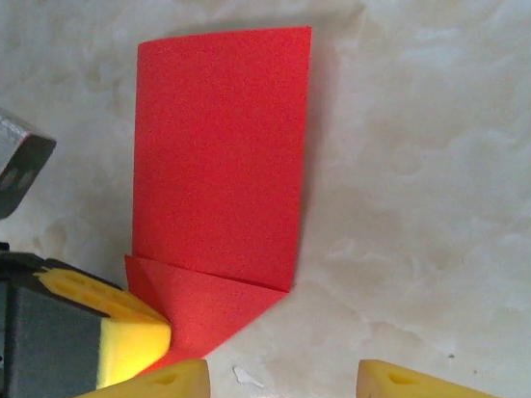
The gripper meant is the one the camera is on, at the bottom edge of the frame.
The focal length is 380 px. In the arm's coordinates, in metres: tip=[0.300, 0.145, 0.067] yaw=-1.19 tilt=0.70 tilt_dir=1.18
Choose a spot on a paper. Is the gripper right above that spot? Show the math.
Paper: at (222, 96)
Going straight down, the gripper lands at: (361, 330)
Offset right in the picture: about -0.057 m
Offset up in the picture: about 0.095 m
Picture right, in the arm's axes = (cos(yaw), sin(yaw)) = (cos(-1.19), sin(-1.19)) = (0.372, -0.928)
Picture up, in the arm's axes = (-sin(yaw), cos(yaw)) = (0.928, 0.372)
Move = offset right * picture right + offset up * picture up = -0.057 * (0.372, -0.928) + 0.095 * (0.928, 0.372) = (0.067, 0.088) m
New position = tip + move = (0.300, 0.145) + (0.067, 0.088) = (0.367, 0.233) m
Distance to move = sqrt(0.067^2 + 0.088^2) = 0.111 m
Lined up (within 0.02 m)? 0.111 >= 0.02, so no
